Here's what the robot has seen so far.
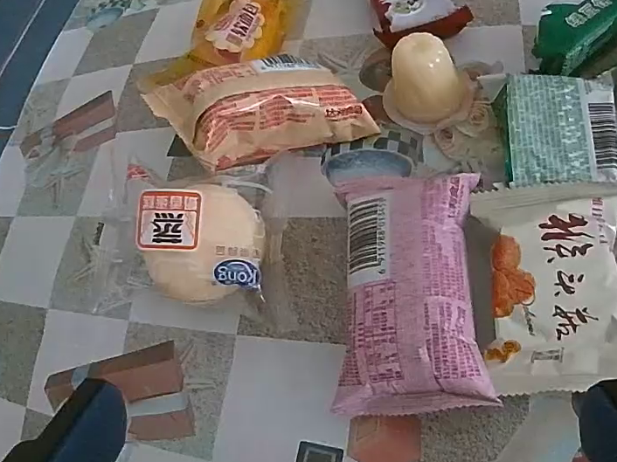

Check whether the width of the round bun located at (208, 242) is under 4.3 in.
yes
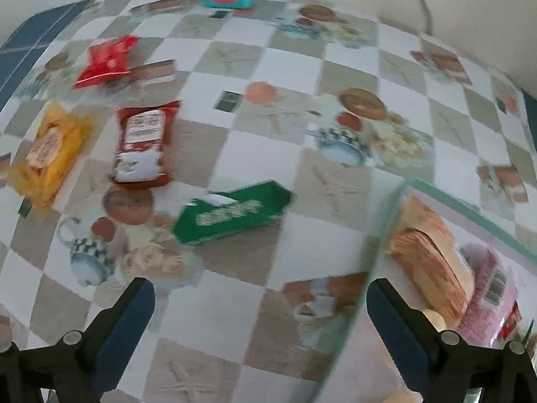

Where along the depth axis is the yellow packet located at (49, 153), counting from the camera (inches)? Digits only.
7.4
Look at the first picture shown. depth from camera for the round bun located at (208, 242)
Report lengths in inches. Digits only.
8.7
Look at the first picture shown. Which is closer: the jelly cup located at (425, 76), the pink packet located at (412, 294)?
pink packet
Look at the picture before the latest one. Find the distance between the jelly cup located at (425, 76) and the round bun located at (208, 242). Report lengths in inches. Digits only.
4.9
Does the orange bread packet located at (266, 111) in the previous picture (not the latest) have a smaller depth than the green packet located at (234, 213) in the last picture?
no
